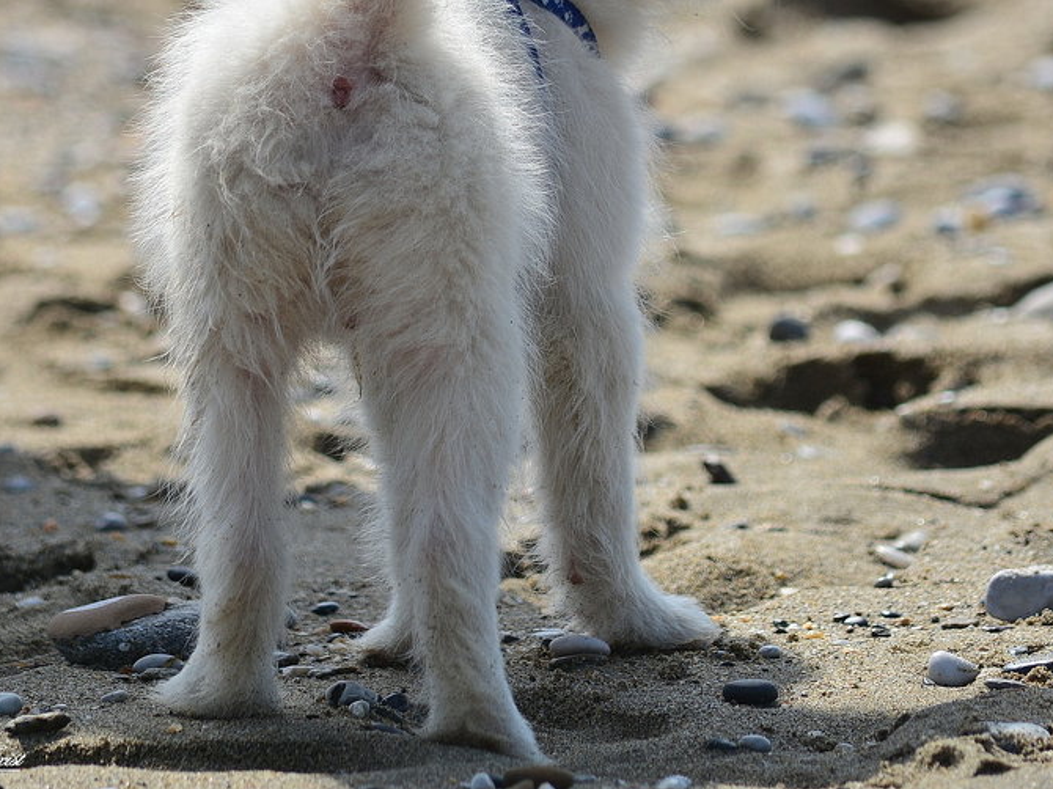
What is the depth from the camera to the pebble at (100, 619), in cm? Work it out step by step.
Opposite edges: (46, 632), (168, 599)
Actual span across the line of sight ≈ 28.7 cm
Apparent span = √((168 − 46)² + (632 − 599)²) = 126 px
Focal length ≈ 1850 px
Distance from the camera = focal length × actual span / apparent span = 1850 × 28.7 / 126 = 421.4 cm
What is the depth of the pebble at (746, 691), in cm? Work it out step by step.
Opposite edges: (722, 689), (778, 695)
Actual span across the line of sight ≈ 11.8 cm
Apparent span = √((778 − 722)² + (695 − 689)²) = 56 px
Distance from the camera = focal length × actual span / apparent span = 1850 × 11.8 / 56 = 389.8 cm
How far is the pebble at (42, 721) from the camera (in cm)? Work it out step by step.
Opposite edges: (5, 727), (70, 719)
Actual span across the line of sight ≈ 12.9 cm
Apparent span = √((70 − 5)² + (727 − 719)²) = 65 px
Distance from the camera = focal length × actual span / apparent span = 1850 × 12.9 / 65 = 367.2 cm
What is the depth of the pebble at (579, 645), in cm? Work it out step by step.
Opposite edges: (547, 647), (609, 645)
Actual span across the line of sight ≈ 13.9 cm
Apparent span = √((609 − 547)² + (647 − 645)²) = 62 px
Distance from the camera = focal length × actual span / apparent span = 1850 × 13.9 / 62 = 414.8 cm
